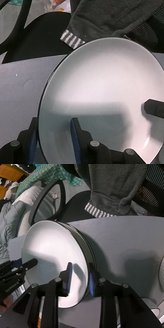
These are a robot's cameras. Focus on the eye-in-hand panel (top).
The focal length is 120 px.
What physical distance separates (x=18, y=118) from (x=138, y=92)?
0.508 feet

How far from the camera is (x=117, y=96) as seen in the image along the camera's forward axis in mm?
142

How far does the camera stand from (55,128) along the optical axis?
10.2 cm

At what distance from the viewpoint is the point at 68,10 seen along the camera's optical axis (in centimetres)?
63.3

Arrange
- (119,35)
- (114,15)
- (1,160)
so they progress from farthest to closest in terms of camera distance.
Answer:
(119,35), (114,15), (1,160)

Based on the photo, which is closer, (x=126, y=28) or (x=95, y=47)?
(x=95, y=47)

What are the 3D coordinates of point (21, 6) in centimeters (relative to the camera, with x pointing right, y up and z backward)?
(-47.2, 66.4, -78.7)

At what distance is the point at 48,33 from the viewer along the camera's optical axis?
0.36 m

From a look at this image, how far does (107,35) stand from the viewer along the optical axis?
391mm

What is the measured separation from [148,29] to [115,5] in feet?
0.47

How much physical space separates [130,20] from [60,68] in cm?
33.8

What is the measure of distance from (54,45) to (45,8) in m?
0.72

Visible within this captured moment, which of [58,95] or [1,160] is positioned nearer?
[1,160]

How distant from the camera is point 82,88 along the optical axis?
119 mm

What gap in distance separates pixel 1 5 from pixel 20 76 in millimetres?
204

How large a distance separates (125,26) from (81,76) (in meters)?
0.33

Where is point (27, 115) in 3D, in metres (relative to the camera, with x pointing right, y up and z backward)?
(-0.064, -0.040, -0.130)

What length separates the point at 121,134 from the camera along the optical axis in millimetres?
140

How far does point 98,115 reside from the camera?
0.13 m

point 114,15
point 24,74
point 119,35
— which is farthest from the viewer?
point 119,35

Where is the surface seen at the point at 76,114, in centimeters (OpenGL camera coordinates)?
(-0.5, -3.2, -11.7)

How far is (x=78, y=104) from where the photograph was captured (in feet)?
0.39

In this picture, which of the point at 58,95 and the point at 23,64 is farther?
the point at 23,64
